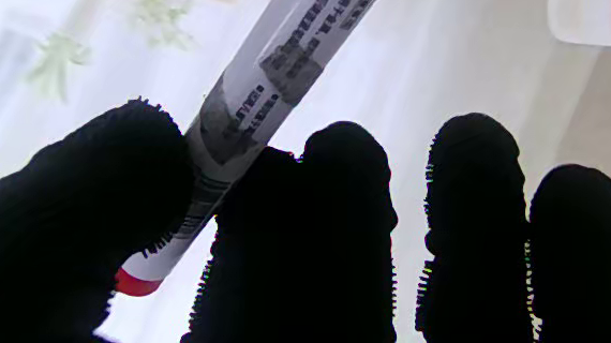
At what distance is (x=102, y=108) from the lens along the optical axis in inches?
16.83

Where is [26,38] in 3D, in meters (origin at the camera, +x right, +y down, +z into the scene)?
(-0.238, -0.115, 0.507)

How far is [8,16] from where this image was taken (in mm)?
533

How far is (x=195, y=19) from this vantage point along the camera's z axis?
0.402 meters

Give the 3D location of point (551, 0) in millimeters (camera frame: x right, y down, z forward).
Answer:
(133, -92, 305)

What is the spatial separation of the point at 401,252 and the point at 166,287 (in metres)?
0.156

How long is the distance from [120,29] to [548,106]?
1.014 feet

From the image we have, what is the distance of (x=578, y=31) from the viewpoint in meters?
0.296

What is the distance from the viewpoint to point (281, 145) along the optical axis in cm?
35.4

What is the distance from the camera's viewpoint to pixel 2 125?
0.488 meters

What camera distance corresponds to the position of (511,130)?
30.1 cm

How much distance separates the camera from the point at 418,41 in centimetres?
33.1

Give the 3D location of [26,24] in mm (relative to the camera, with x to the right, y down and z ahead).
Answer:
(-241, -128, 513)

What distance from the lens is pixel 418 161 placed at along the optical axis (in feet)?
1.045
